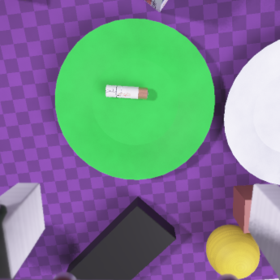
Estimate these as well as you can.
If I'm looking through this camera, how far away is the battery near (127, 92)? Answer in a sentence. Looking through the camera, the battery near (127, 92) is about 13.0 in away.
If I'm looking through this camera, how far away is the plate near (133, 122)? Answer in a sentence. Looking through the camera, the plate near (133, 122) is about 13.9 in away.
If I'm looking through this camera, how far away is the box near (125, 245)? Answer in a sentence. Looking through the camera, the box near (125, 245) is about 14.3 in away.
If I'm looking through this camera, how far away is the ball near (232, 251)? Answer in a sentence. Looking through the camera, the ball near (232, 251) is about 12.9 in away.
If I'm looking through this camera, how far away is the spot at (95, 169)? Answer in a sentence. Looking through the camera, the spot at (95, 169) is about 14.6 in away.
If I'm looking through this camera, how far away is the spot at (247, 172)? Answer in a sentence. Looking through the camera, the spot at (247, 172) is about 14.5 in away.
